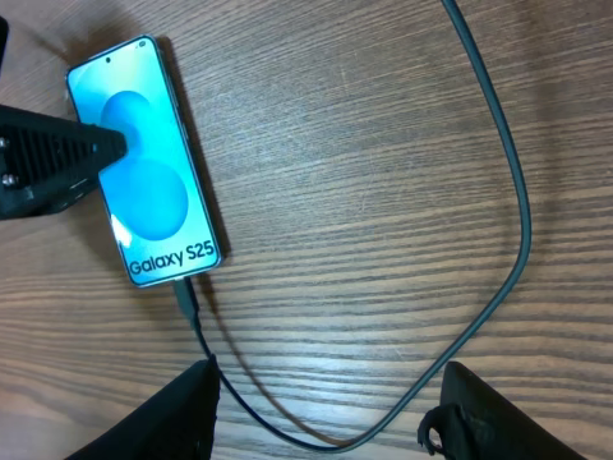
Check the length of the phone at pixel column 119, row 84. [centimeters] 14.5 cm
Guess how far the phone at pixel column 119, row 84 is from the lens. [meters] 0.251 m
